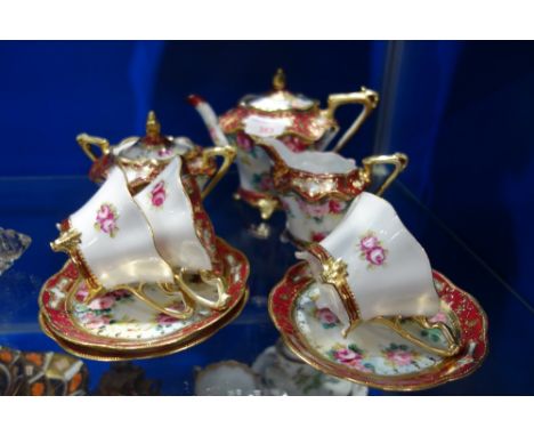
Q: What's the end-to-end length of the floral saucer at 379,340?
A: I'd guess 13.4 centimeters.
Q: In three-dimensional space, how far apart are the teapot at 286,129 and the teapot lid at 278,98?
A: Straight line: 3.6 centimeters.
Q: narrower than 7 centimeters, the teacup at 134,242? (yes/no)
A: No.
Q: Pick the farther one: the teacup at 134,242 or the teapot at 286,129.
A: It's the teapot.
